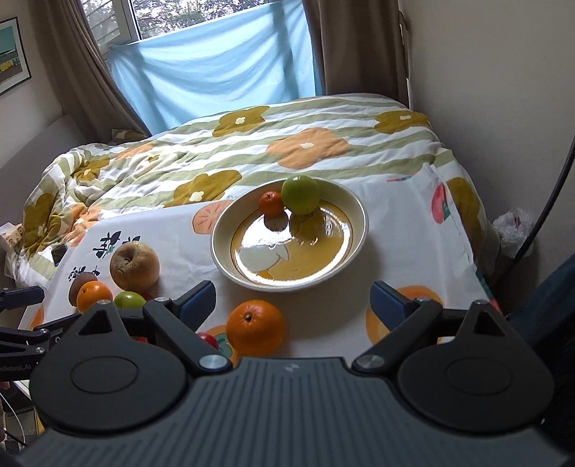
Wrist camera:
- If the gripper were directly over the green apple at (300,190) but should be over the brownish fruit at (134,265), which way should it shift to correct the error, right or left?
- left
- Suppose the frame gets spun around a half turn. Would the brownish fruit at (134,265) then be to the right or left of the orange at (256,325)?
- right
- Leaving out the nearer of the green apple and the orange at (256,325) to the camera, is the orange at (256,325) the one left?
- no
